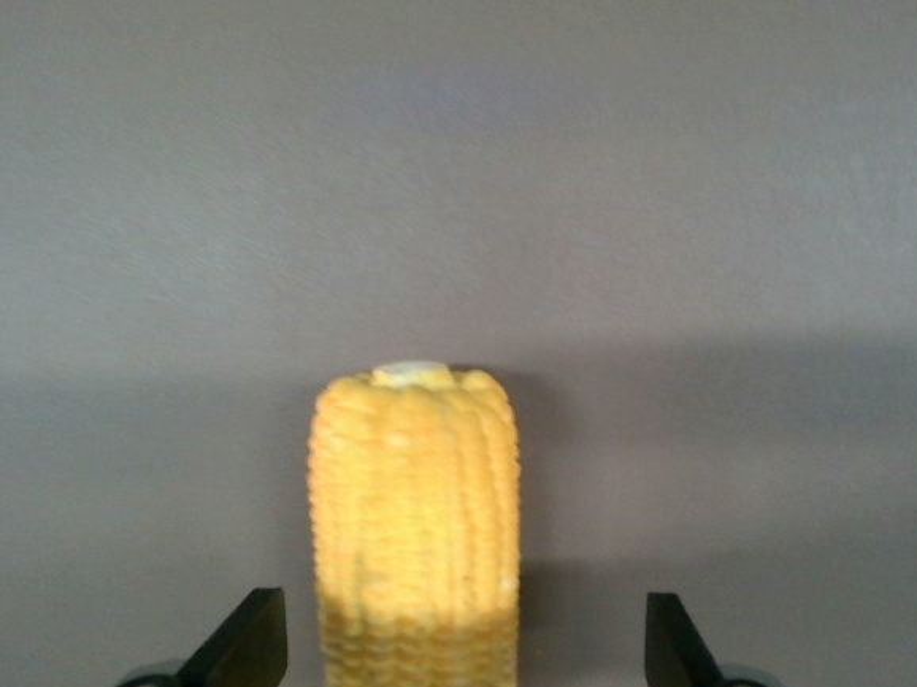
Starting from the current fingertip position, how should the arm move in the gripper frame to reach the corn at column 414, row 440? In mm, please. left: 11 millimetres, up: 50 millimetres, back: 23 millimetres
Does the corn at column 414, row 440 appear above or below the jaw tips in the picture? above
